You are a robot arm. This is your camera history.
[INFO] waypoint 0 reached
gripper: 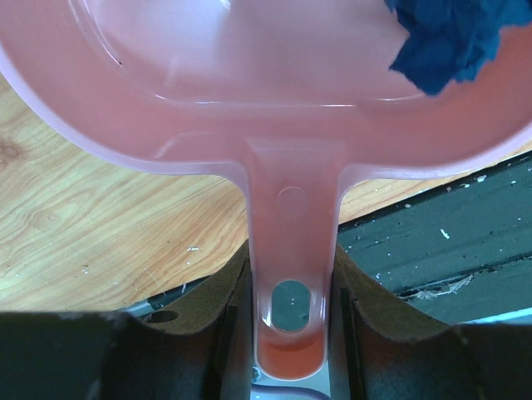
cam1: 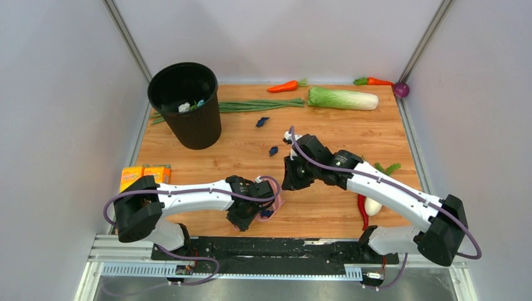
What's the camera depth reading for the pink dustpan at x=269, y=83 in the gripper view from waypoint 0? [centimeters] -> 11.6 cm.
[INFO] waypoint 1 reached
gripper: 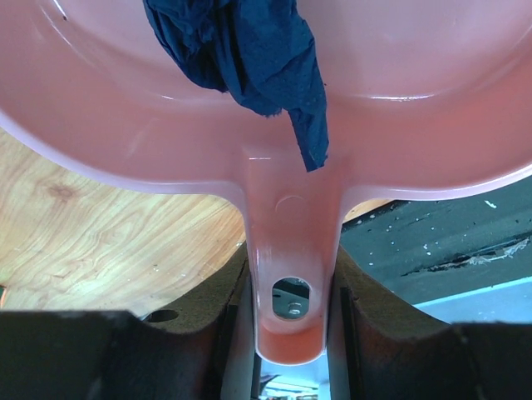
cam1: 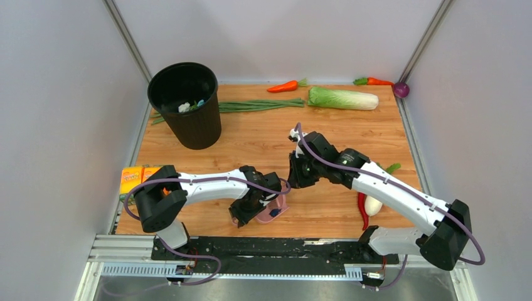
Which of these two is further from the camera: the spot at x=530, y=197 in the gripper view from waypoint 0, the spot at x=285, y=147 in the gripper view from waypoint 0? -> The spot at x=530, y=197 in the gripper view from waypoint 0.
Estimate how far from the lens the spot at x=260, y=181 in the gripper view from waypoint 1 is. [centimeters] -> 9.4 cm.
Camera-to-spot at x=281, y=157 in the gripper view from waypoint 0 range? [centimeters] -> 9.9 cm.
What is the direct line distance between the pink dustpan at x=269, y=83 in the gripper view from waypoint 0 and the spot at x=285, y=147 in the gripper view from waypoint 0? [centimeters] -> 2.8 cm.
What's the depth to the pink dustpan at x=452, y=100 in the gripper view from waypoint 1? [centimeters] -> 9.9 cm.
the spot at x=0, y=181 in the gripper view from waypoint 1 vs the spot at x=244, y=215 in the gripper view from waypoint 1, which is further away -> The spot at x=0, y=181 in the gripper view from waypoint 1.
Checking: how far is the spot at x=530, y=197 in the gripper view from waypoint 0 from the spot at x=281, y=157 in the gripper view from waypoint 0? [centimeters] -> 11.9 cm.
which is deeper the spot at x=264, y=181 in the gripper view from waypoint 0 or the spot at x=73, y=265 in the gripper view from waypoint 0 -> The spot at x=73, y=265 in the gripper view from waypoint 0.
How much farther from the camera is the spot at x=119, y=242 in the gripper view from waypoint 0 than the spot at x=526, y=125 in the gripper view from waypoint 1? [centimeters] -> 12.0 cm.
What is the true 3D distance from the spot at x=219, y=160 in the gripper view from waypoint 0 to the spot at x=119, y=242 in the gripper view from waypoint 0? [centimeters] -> 12.8 cm.
